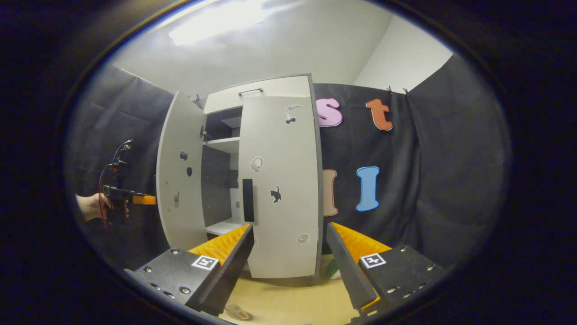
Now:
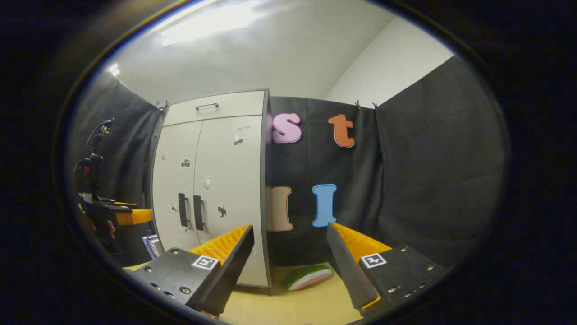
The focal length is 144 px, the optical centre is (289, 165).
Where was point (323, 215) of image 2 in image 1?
[367, 198]
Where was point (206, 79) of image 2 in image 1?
[232, 73]
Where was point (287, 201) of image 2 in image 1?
[333, 184]
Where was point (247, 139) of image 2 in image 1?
[299, 122]
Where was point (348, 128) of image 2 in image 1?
[385, 112]
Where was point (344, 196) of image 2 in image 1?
[386, 178]
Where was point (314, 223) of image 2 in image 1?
[358, 207]
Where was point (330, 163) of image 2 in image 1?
[372, 146]
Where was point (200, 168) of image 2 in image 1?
[252, 151]
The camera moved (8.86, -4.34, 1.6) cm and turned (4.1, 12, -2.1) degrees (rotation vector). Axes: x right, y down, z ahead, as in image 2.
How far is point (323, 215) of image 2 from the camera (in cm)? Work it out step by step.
Same point in image 1: (367, 198)
Lens distortion: too large to triangulate
Depth by eye ≈ 82.4 cm
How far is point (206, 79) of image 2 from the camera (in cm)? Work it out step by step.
Same point in image 1: (232, 73)
Lens distortion: too large to triangulate
Depth by eye ≈ 149.2 cm
